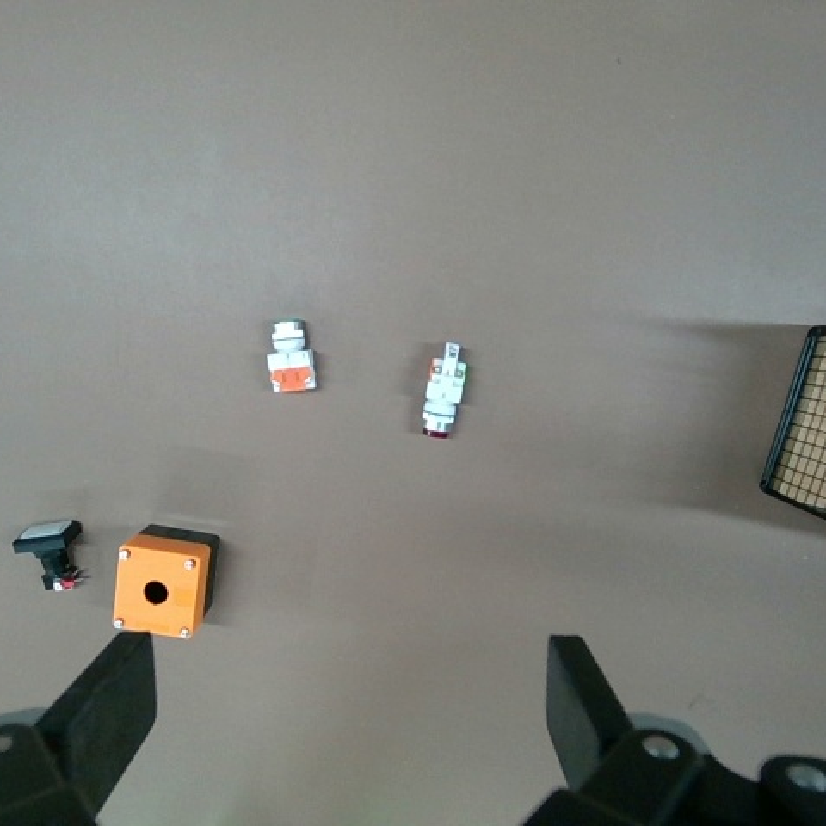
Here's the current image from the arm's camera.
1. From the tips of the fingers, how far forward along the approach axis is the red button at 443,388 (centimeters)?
About 42.3 centimeters along the axis.
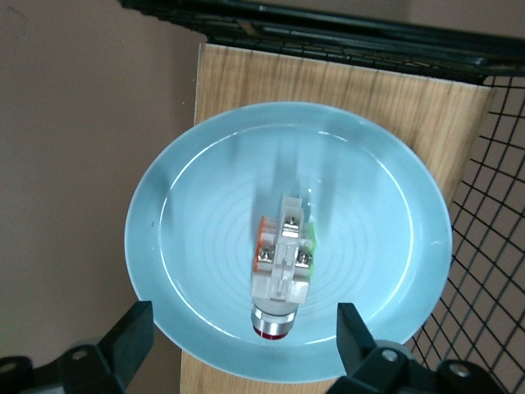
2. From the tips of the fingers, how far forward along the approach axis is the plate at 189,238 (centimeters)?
About 3.8 centimeters along the axis.
